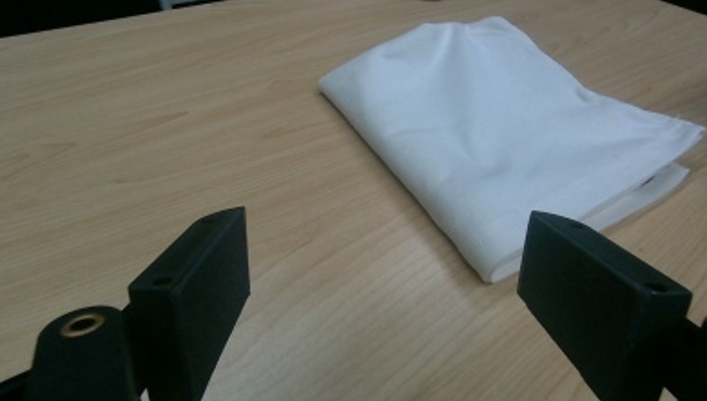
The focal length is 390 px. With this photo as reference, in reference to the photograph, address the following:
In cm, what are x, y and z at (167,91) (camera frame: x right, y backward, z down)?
(-14.1, -29.5, -8.2)

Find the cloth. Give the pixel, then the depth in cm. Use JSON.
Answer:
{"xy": [506, 138], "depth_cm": 23.9}

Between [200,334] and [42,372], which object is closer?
[42,372]

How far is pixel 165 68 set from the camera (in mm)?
320

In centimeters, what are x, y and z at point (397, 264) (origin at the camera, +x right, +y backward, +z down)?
(2.2, -19.4, 3.1)

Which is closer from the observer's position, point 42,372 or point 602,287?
point 42,372

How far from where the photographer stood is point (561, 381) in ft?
0.517

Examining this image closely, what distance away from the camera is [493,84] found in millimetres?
269

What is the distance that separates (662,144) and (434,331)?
0.616ft

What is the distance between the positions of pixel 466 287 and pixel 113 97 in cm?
27.8

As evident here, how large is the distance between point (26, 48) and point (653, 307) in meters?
0.453

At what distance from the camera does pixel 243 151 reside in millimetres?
249

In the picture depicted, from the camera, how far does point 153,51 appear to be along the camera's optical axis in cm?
33.9

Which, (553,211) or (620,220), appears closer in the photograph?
(553,211)

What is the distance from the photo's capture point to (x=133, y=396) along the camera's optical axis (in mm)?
49

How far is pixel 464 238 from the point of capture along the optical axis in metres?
0.188

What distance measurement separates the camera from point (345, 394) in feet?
0.493

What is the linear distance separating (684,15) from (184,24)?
0.548 m
